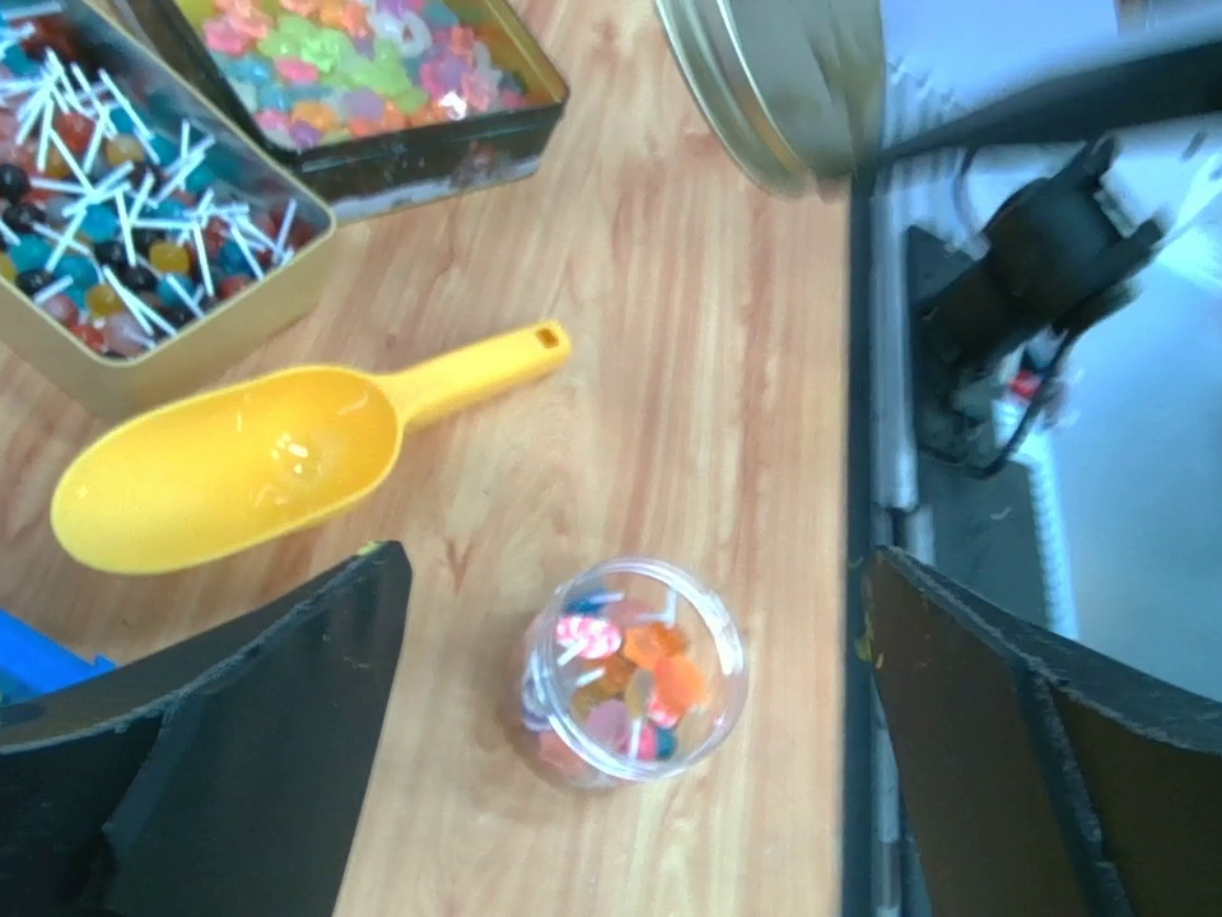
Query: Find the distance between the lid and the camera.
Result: 0.162 m
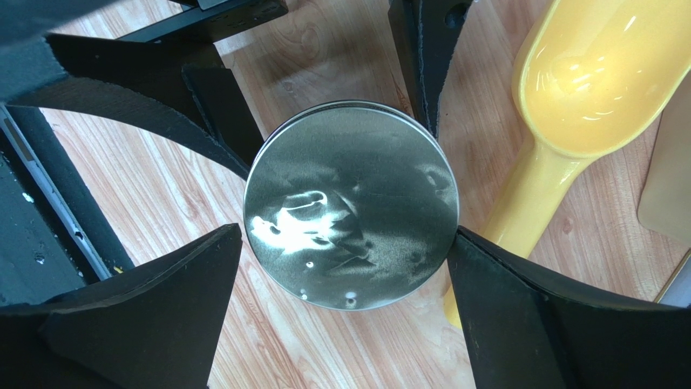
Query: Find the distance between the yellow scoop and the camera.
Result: 0.155 m
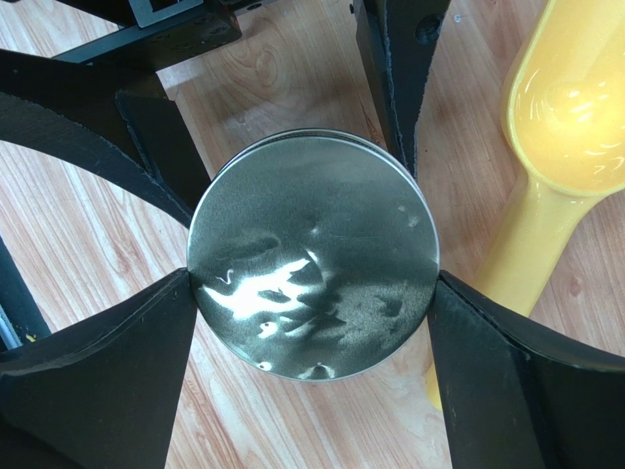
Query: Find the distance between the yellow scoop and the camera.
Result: 0.155 m
